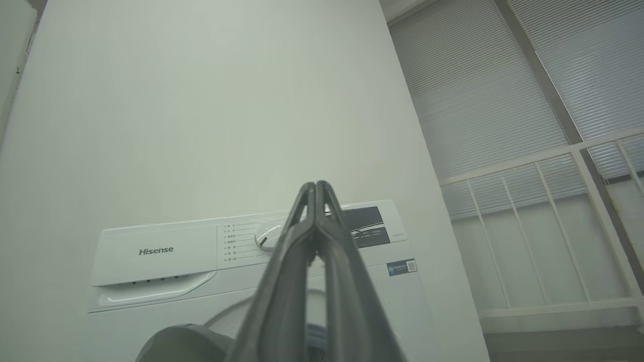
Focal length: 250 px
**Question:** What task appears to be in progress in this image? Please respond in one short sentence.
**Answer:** A gripper appears to be positioned in front of a washing machine, although the exact task is not clear.

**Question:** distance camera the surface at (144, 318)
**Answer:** Roughly 38.5 centimeters.

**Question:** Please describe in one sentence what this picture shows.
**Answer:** The picture shows a low-angle view of a gripper with its fingers together in front of a white Hisense washing machine, with a pale wall behind it and white railings and blinds to the right.

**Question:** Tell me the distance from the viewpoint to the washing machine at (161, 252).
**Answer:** Roughly 42.7 centimeters.

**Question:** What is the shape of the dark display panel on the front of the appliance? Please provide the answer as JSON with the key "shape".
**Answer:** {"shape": "rectangular"}

